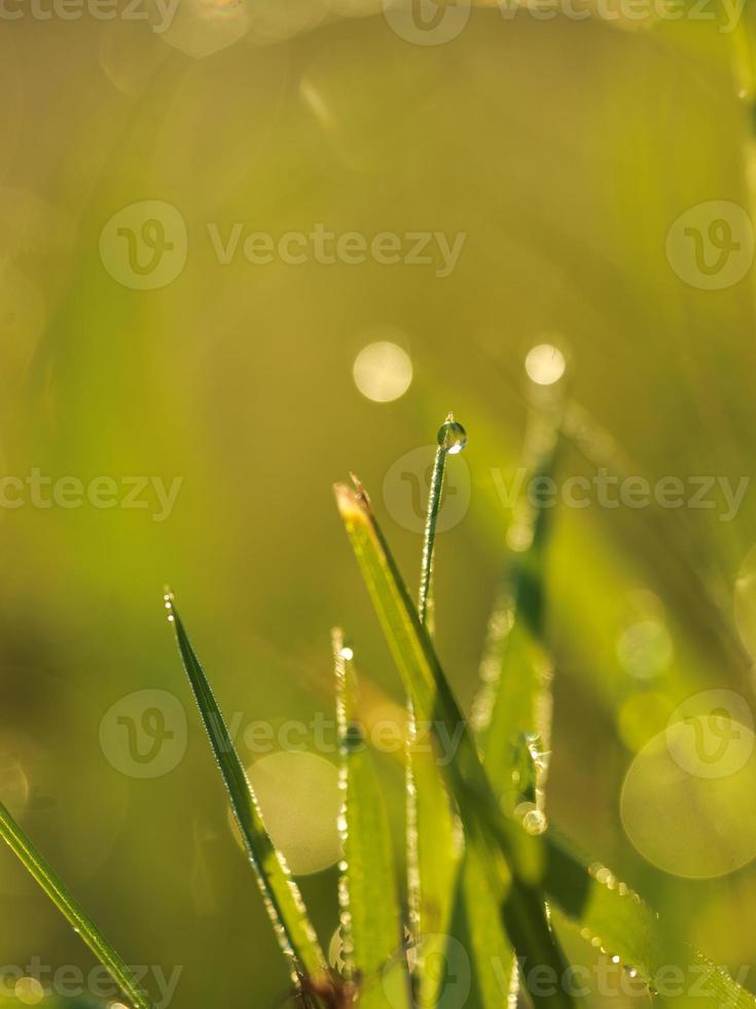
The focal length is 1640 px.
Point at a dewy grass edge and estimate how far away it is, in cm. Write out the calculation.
Pixel: (253, 826)
Opposite edges: (167, 591), (315, 980)
Size in the image = sqrt((315 - 167)^2 + (980 - 591)^2) = 416 px
Physical size ≈ 4.0 cm
Depth = focal length * physical size / size in the image = 1640 * 4.0 / 416 = 15.8 cm
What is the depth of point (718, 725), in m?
0.204
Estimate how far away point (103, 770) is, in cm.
23.5
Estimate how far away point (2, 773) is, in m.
0.234
